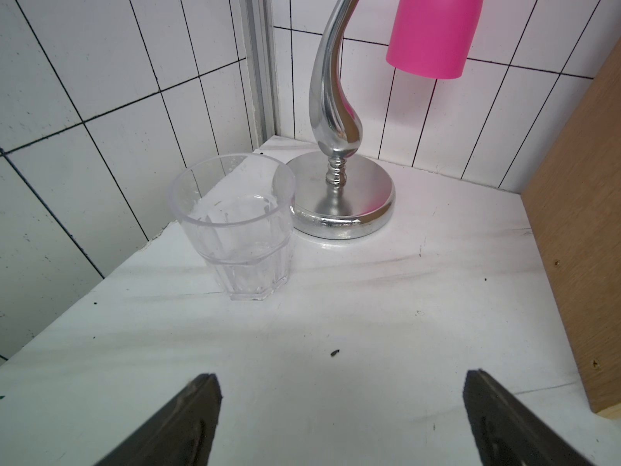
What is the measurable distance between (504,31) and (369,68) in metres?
0.157

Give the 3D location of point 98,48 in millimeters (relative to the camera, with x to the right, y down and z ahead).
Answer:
(-176, -144, 229)

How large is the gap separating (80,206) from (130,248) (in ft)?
0.213

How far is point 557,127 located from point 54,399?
0.541 metres

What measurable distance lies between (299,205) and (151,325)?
164 millimetres

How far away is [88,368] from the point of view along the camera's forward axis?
0.186m

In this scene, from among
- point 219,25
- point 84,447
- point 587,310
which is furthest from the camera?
point 219,25

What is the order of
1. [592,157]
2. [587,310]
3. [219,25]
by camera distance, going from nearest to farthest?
[587,310]
[592,157]
[219,25]

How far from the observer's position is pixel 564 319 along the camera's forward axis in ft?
0.708

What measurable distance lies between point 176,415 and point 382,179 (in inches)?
11.67

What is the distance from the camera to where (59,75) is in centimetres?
21.1

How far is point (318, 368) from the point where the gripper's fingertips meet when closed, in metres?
0.102

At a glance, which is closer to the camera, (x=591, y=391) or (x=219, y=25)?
(x=591, y=391)

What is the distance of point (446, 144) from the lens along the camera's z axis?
370mm

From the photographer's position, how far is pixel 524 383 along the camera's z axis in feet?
0.598

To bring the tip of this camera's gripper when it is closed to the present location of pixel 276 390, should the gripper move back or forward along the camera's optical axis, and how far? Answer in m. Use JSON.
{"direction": "forward", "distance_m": 0.082}

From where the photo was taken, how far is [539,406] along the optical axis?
0.172 metres

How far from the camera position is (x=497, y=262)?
0.262m

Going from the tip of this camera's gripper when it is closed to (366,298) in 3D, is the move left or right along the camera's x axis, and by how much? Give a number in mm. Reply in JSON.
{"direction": "right", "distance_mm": 44}

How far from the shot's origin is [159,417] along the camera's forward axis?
0.252ft

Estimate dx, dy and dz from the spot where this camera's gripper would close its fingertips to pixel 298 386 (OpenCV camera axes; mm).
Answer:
(-14, 48, 84)

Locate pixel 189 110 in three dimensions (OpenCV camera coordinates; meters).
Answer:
(-0.146, -0.141, 0.328)

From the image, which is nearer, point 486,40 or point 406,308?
point 406,308

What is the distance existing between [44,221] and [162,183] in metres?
0.113

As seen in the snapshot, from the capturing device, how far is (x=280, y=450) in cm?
15.6

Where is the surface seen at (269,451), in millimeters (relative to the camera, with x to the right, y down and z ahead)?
(-23, 120, 155)

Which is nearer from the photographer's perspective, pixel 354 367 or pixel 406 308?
pixel 354 367
